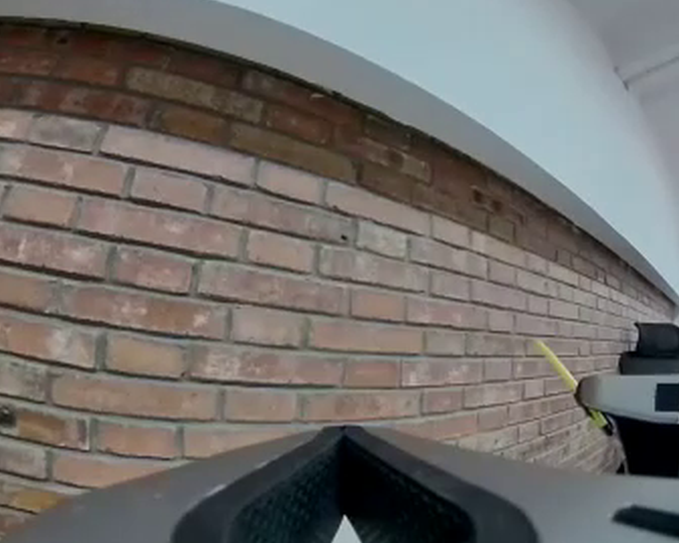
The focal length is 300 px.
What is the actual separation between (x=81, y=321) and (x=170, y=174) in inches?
9.42

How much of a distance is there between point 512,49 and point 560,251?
61.5 cm

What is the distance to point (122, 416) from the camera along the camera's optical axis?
33.5 cm

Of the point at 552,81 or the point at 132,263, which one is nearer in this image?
the point at 132,263

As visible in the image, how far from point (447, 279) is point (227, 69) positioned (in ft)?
1.876

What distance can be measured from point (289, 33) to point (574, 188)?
2.503ft

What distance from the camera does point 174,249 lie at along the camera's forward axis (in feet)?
1.286

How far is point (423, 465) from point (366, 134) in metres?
0.576

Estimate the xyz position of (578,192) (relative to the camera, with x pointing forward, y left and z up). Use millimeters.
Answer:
(681, -639, 209)

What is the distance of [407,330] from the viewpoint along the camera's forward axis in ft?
1.796

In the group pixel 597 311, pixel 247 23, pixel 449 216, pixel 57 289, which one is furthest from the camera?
pixel 597 311

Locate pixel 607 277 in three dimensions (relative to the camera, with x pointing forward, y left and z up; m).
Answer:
(1.043, -1.122, -0.028)

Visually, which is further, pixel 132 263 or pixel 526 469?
pixel 132 263

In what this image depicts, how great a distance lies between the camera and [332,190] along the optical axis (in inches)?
20.07

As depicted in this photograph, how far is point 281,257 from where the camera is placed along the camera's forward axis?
460mm

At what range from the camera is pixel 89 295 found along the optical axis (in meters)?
0.334

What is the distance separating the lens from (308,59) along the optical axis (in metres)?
0.407

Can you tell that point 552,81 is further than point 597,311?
No

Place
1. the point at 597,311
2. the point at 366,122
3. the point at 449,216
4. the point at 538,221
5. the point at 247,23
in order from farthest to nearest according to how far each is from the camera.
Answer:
the point at 597,311
the point at 538,221
the point at 449,216
the point at 366,122
the point at 247,23

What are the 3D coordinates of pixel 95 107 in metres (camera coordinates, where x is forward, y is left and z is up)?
(0.349, 0.364, 0.246)

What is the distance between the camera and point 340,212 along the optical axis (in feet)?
1.683

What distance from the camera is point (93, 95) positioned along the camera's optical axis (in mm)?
348

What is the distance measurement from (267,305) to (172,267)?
0.480 feet
